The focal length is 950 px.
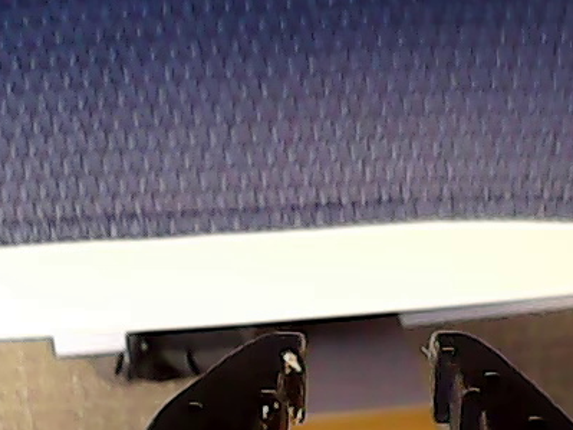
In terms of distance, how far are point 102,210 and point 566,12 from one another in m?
0.188

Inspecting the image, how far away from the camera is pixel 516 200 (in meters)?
0.345

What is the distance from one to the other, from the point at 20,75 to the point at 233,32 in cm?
8.2

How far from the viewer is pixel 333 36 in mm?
342

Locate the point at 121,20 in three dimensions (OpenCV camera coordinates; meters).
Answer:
(-0.061, -0.071, 0.346)

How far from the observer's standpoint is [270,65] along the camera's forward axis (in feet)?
1.133

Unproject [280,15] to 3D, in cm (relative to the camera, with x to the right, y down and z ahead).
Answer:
(-0.2, -7.3, 34.2)

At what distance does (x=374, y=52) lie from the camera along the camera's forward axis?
0.341 m

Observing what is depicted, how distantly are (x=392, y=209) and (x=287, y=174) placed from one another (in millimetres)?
41

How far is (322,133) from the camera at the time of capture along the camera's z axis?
0.348m

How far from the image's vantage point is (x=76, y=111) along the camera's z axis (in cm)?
35.4

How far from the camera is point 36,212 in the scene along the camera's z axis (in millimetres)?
362

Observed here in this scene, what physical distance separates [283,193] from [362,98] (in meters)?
0.046

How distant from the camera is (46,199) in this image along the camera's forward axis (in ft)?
1.183

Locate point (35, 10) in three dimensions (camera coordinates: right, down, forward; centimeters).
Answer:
(-9.4, -7.5, 34.7)

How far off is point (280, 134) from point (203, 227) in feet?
0.152

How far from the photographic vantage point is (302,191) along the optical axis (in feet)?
1.156

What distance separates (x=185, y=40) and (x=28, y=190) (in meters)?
0.083
